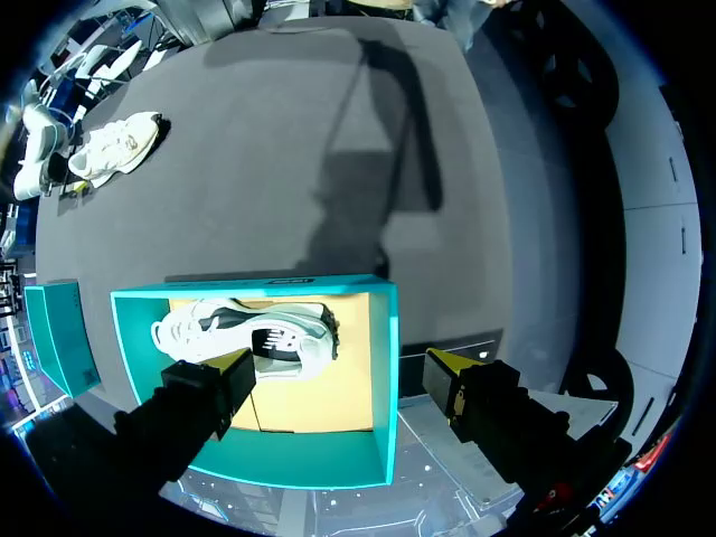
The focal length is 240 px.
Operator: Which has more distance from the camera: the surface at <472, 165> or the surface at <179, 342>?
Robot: The surface at <472, 165>.
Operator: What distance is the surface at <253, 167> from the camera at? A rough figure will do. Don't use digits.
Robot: Thirty-four centimetres.
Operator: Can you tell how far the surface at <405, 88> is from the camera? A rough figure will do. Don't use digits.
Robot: Thirty-five centimetres.
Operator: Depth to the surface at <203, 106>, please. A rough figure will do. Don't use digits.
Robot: Thirty-two centimetres.
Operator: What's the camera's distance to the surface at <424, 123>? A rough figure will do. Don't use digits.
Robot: Thirty-five centimetres.
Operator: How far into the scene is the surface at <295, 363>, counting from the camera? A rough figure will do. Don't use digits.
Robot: Twenty-eight centimetres.
